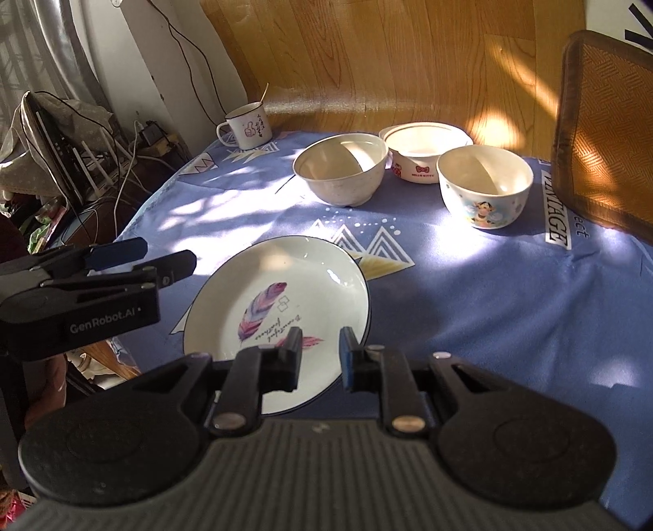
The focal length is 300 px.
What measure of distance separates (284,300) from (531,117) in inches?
20.26

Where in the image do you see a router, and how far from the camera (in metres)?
(102, 171), 0.665 metres

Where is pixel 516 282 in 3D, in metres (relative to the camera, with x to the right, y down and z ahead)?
(0.194, 0.019, 0.253)

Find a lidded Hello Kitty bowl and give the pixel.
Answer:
(424, 151)

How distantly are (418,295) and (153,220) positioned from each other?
52.4 cm

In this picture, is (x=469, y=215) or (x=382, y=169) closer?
(x=469, y=215)

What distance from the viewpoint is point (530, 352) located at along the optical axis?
20.5 centimetres

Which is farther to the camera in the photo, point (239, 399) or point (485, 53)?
point (485, 53)

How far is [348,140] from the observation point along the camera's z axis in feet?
1.392

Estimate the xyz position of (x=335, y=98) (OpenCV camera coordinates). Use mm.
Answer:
(34, -367, 606)

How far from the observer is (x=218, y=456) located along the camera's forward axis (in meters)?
0.045

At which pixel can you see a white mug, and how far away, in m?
(247, 126), 0.608 m

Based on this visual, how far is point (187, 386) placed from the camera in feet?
0.219

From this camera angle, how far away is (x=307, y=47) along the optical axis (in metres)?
0.535

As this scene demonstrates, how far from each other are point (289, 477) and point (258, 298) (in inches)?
10.86

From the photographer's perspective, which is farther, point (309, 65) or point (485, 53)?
point (309, 65)

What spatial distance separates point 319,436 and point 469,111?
588mm

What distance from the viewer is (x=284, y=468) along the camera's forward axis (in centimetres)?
4.4

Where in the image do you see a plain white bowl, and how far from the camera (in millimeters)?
(340, 169), 436 millimeters

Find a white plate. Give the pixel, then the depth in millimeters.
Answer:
(293, 266), 320 millimeters

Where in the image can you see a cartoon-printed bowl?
(483, 188)

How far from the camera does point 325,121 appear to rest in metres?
0.630

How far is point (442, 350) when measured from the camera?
236 mm
